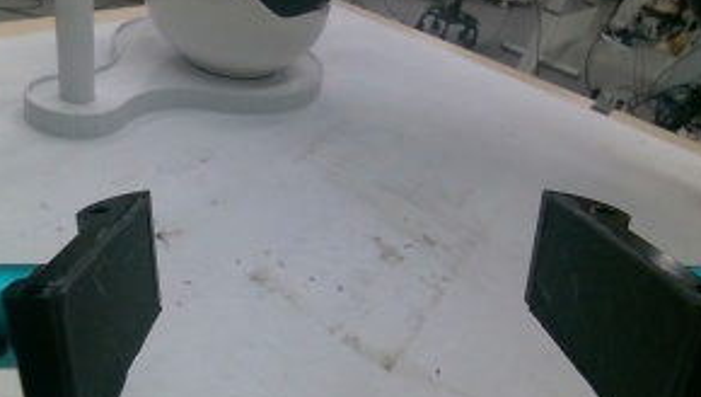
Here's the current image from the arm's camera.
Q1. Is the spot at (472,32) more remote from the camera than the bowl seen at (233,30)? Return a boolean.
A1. True

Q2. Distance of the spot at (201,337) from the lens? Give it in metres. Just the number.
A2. 0.199

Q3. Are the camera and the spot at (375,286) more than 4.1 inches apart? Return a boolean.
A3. True

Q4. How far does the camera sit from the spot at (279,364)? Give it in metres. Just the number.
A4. 0.200

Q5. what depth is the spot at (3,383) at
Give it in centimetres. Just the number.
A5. 15.8

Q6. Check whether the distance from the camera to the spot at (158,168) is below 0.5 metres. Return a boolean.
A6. True

